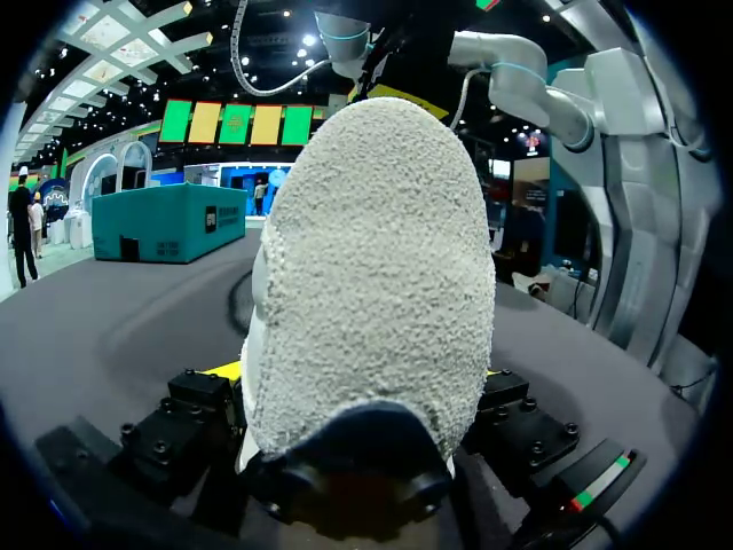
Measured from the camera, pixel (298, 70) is 3.83 m away.
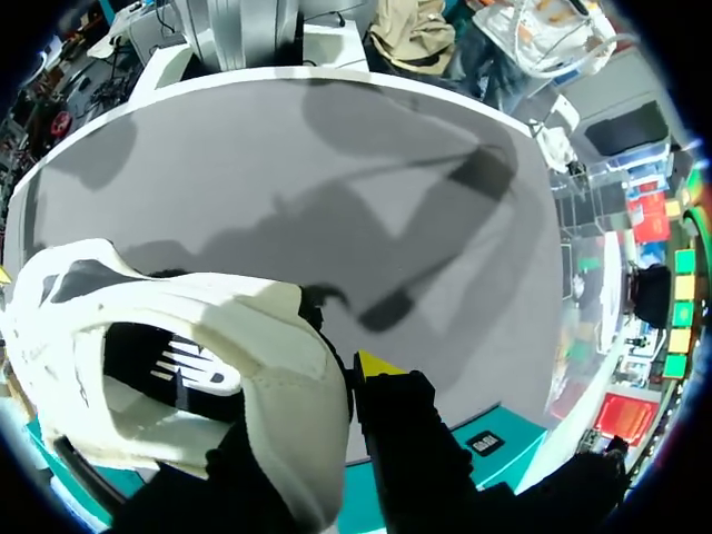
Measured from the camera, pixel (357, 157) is 0.30 m away.
